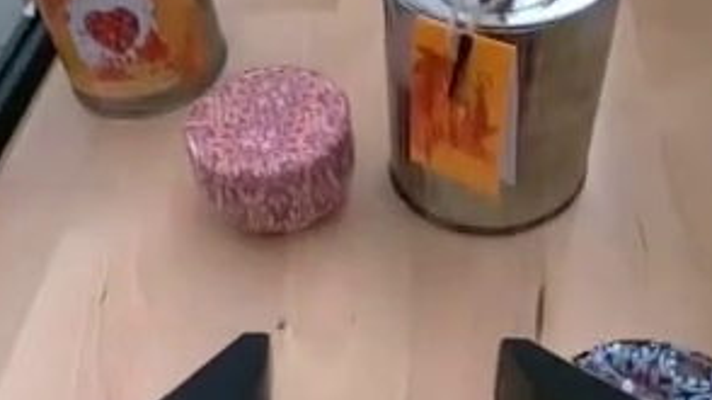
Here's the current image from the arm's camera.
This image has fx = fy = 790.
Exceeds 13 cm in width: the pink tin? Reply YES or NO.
NO
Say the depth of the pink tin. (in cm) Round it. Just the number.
28
